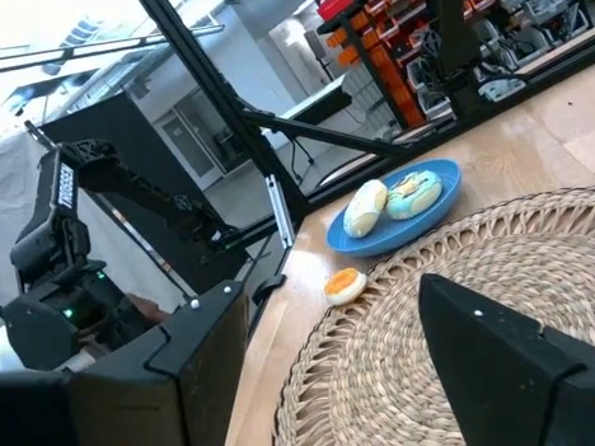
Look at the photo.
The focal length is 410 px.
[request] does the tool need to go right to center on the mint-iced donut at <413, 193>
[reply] yes
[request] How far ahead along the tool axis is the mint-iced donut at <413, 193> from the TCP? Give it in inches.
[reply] 15.5 inches
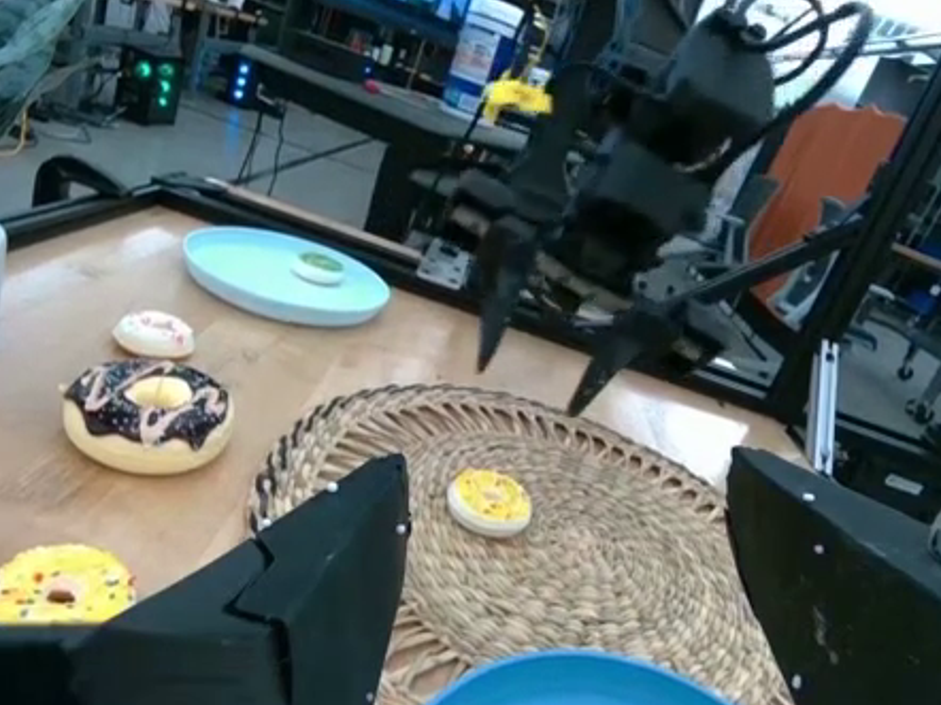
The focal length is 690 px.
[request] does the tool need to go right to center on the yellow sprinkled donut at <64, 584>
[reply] no
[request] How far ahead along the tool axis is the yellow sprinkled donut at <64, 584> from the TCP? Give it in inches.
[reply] 4.5 inches
